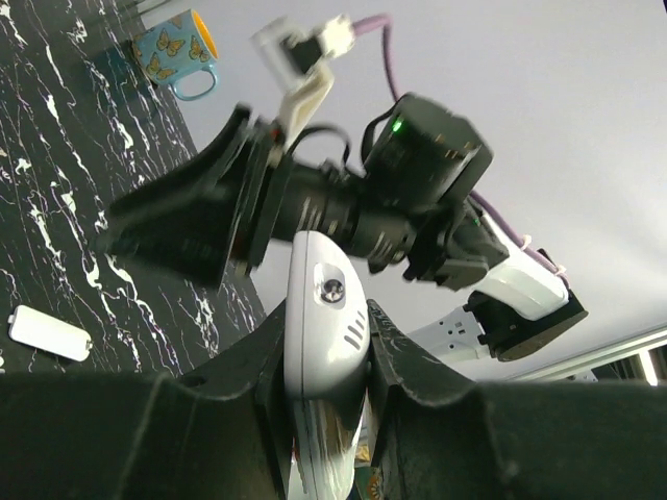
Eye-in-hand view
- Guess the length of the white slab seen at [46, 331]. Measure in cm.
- The real-world length of the white slab seen at [46, 331] comes to approximately 6.2 centimetres.
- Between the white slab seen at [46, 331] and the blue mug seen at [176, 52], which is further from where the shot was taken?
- Of the blue mug seen at [176, 52] and the white slab seen at [46, 331], the one farther from the camera is the blue mug.
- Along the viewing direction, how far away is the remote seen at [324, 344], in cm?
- The estimated depth of the remote seen at [324, 344] from the camera is 8.5 centimetres.
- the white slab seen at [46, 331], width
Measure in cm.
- Side to side, the width of the white slab seen at [46, 331] is about 2.6 centimetres.
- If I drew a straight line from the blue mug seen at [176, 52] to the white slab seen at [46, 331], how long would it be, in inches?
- Measured point to point, the blue mug seen at [176, 52] and the white slab seen at [46, 331] are 20.9 inches apart.
